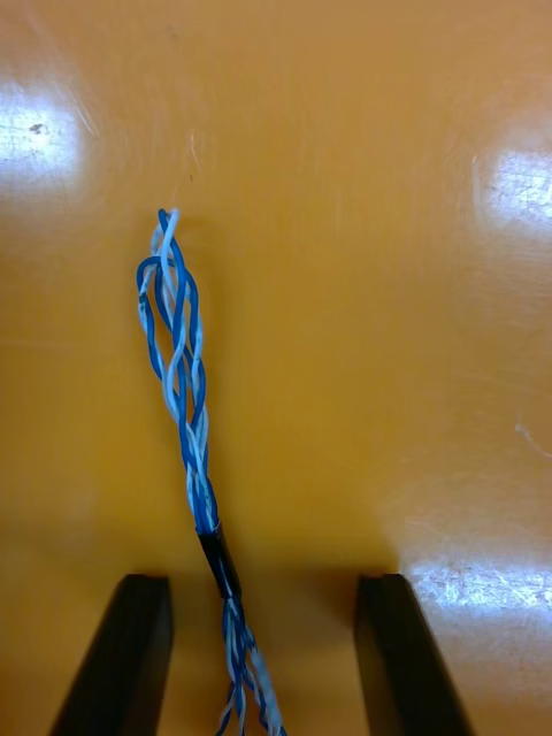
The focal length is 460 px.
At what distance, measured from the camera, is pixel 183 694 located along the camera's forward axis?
4.35 inches

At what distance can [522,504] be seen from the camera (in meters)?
0.096

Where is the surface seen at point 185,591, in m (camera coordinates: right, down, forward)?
(-0.018, 0.051, 0.102)

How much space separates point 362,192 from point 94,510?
0.082 m

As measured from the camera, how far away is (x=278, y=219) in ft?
0.263

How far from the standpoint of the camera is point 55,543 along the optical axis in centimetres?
9.8

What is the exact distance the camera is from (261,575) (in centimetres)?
10.0

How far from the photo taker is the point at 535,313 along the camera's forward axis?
8.5 cm

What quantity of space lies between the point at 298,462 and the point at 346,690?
0.064m

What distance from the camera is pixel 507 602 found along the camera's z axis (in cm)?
10.4

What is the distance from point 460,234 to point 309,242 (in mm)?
27

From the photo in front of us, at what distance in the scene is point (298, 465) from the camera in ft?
0.305

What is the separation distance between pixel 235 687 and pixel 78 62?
13.1 cm

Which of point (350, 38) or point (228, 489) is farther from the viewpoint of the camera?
point (228, 489)

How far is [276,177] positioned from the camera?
0.078 metres

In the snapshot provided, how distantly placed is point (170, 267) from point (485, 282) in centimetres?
5.8

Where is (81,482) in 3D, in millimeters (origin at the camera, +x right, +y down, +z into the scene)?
(-38, 24, 94)

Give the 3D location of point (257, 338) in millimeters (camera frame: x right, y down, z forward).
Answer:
(-2, -5, 86)

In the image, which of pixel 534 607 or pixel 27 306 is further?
pixel 534 607

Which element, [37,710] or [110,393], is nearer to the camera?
[110,393]
